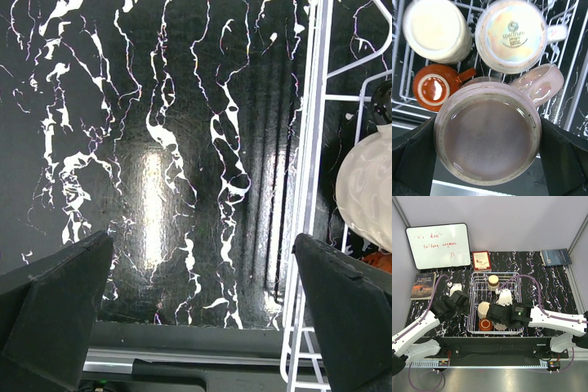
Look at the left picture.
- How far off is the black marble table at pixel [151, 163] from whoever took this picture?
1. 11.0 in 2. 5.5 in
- 1.
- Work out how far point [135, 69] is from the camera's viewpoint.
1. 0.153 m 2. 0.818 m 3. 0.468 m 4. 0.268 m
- 4.
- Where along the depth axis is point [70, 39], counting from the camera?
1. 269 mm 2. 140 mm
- 1.
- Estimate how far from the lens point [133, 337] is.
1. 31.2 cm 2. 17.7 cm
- 1.
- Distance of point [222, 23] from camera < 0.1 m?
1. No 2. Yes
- 1.
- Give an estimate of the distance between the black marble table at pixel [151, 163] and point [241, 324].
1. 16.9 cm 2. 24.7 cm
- 1.
